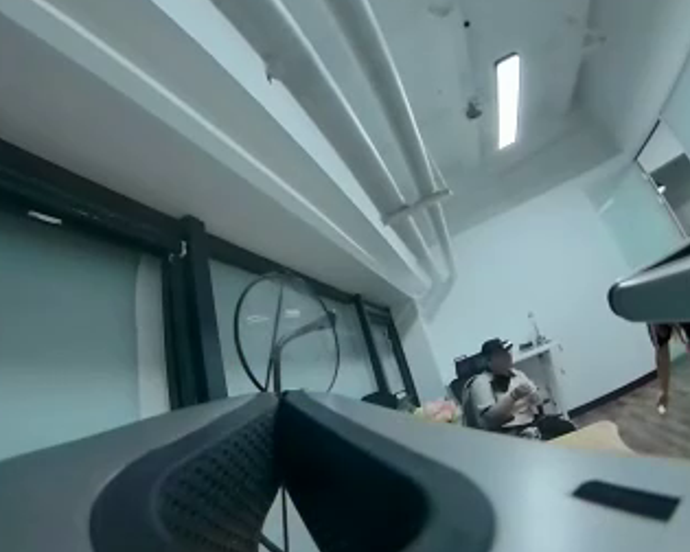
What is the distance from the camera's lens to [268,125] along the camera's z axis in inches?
39.03

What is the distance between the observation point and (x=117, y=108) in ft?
1.69

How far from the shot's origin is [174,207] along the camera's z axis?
0.88 metres

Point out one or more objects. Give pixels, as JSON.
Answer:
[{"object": "glasses", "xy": [285, 334]}]

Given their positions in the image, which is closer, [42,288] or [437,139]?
[42,288]

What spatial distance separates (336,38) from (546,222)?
130.18 inches

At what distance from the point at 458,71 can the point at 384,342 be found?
95.27 inches

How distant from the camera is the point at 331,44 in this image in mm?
1856

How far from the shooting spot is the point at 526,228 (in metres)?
3.89

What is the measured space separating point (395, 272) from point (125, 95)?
8.179ft

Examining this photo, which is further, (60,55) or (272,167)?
(272,167)

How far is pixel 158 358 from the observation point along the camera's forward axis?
30.14 inches

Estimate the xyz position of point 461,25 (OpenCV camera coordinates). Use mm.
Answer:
(959, -1848, 2086)

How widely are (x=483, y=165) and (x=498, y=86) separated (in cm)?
205.2

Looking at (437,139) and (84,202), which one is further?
(437,139)

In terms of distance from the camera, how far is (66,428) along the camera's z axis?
48.9cm

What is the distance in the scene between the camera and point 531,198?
395.7cm

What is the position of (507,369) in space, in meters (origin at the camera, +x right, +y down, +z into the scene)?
(1.120, 0.642, 2.213)
